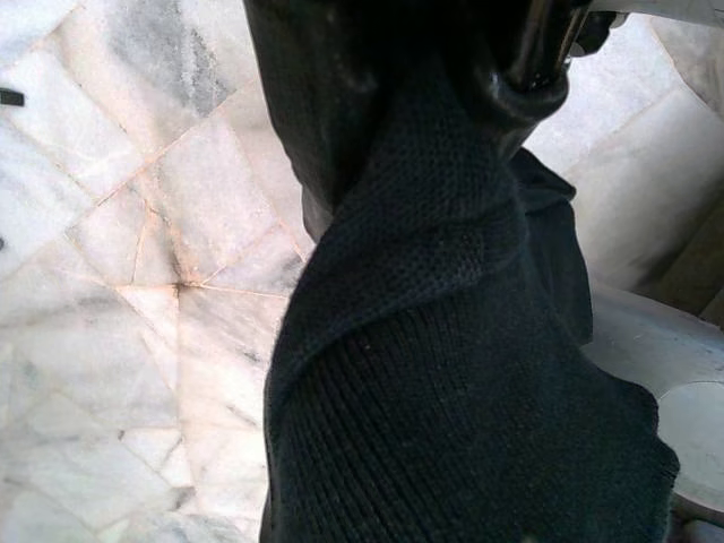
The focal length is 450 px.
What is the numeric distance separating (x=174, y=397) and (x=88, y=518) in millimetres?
500

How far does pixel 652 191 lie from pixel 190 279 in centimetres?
90.6

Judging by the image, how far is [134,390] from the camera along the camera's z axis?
1013 millimetres

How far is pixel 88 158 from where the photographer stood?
0.80 meters

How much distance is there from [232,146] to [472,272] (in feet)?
2.66

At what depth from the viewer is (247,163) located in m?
0.81

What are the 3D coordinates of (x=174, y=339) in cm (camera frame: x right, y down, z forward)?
(-39.9, 12.9, 95.9)

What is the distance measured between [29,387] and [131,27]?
0.80m

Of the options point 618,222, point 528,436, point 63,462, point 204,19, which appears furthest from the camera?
point 63,462

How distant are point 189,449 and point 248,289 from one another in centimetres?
46.8

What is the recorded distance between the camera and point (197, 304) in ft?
3.03

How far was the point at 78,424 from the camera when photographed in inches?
41.38

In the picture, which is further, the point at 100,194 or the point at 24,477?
the point at 24,477

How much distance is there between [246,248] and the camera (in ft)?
2.86

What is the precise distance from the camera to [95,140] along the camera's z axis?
790mm

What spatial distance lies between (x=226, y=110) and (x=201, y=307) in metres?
0.39

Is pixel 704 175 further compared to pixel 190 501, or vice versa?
pixel 190 501

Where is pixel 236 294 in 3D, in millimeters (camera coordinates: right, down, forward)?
(-254, 31, 914)

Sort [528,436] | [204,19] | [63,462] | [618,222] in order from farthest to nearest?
1. [63,462]
2. [618,222]
3. [204,19]
4. [528,436]

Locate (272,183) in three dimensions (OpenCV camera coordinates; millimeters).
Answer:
(-165, -173, 823)

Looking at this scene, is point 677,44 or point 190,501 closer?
point 677,44

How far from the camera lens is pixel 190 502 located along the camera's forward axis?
1161 mm

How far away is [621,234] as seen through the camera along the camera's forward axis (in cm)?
88.3
